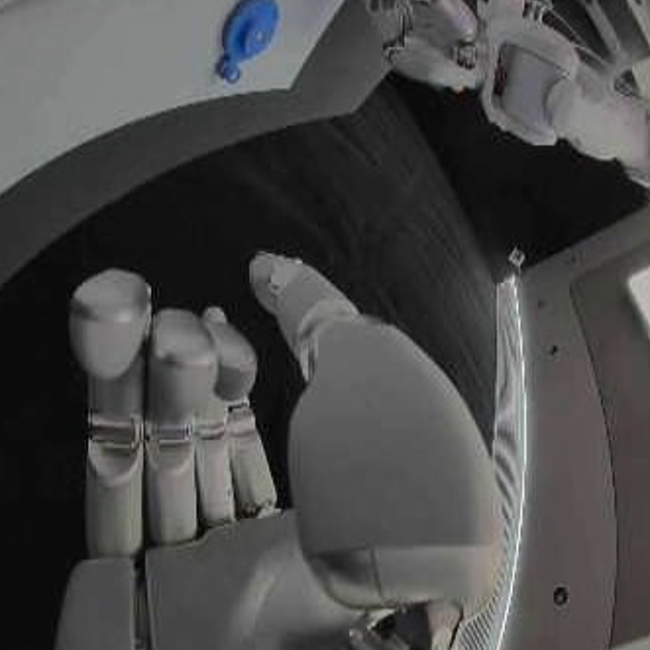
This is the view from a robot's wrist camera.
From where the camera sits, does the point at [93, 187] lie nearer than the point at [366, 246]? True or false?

True.

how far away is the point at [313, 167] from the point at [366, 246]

0.336 m.

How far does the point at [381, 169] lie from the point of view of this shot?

1.416 m.

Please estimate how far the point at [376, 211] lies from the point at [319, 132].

0.395 m.

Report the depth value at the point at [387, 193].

1.373 m.

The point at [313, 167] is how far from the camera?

1.018 m.

